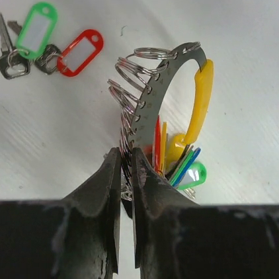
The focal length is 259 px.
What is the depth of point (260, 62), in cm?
27.6
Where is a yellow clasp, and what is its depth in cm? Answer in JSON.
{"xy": [200, 100], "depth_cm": 18.6}
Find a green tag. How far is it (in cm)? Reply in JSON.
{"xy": [35, 28], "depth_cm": 21.1}
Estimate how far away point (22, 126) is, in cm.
22.2
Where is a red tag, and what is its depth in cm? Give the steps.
Pixel: (81, 53)
Edges: (60, 73), (100, 33)
Span in the image = √((100 − 60)² + (73 − 33)²) = 57 px
Real span ≈ 4.9 cm
Depth = focal length × real span ÷ span in the image = 259 × 4.9 ÷ 57 = 22.3 cm
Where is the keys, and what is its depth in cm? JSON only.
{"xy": [10, 61], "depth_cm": 21.1}
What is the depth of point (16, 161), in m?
0.224
